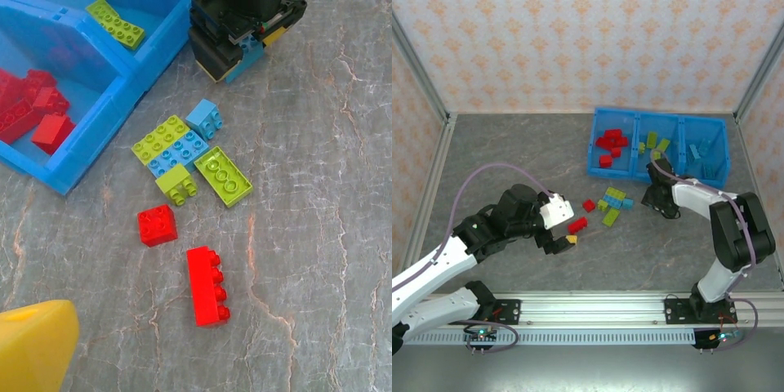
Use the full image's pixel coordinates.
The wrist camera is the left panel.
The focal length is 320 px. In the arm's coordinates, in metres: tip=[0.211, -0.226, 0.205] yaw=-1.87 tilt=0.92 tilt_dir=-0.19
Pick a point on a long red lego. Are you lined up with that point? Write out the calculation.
Long red lego: at (206, 285)
Going straight down, the gripper lands at: (273, 341)
Offset right in the picture: about -0.050 m
Offset up in the picture: about 0.041 m
Picture right, in the arm's axes = (cos(yaw), sin(yaw)) = (cos(-1.87), sin(-1.87)) = (-0.295, -0.956)
Picture up, in the arm's axes = (-sin(yaw), cos(yaw)) = (0.956, -0.295)
Move = offset right * picture right + offset up * picture up = -0.050 * (-0.295, -0.956) + 0.041 * (0.956, -0.295) = (0.054, 0.036) m
Goal = tip + move = (0.211, -0.226) + (0.054, 0.036) = (0.265, -0.190) m
Distance to move = sqrt(0.054^2 + 0.036^2) = 0.065 m
Lined up (within 0.02 m)? 0.065 >= 0.02, so no
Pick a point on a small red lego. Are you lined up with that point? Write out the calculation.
Small red lego: at (157, 224)
Going straight down, the gripper lands at: (273, 341)
Offset right in the picture: about -0.103 m
Offset up in the picture: about 0.102 m
Picture right, in the arm's axes = (cos(yaw), sin(yaw)) = (cos(-1.87), sin(-1.87)) = (-0.295, -0.956)
Picture up, in the arm's axes = (-sin(yaw), cos(yaw)) = (0.956, -0.295)
Move = offset right * picture right + offset up * picture up = -0.103 * (-0.295, -0.956) + 0.102 * (0.956, -0.295) = (0.128, 0.068) m
Goal = tip + move = (0.211, -0.226) + (0.128, 0.068) = (0.339, -0.158) m
Distance to move = sqrt(0.128^2 + 0.068^2) = 0.145 m
Lined up (within 0.02 m)? 0.145 >= 0.02, so no
